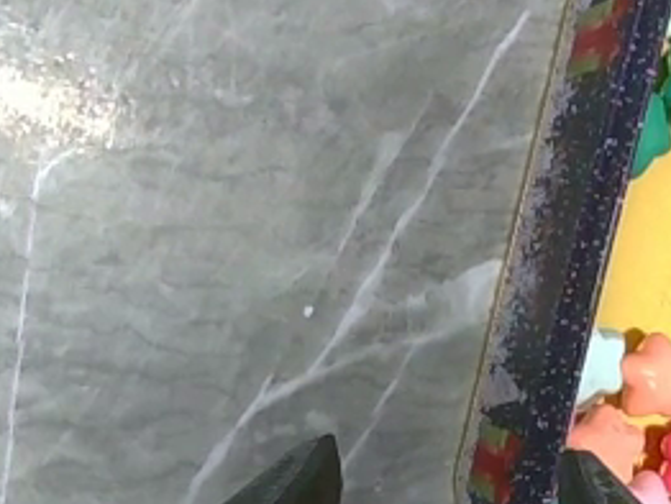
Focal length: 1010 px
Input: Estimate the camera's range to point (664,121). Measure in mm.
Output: Roughly 266 millimeters
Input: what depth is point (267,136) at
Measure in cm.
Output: Roughly 25.7 centimeters
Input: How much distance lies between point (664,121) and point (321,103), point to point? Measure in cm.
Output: Roughly 9.2 centimeters
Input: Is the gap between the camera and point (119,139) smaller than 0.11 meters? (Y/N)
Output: N
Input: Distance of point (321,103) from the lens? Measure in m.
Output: Roughly 0.260 meters
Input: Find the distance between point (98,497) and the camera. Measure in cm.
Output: Roughly 25.0 centimeters
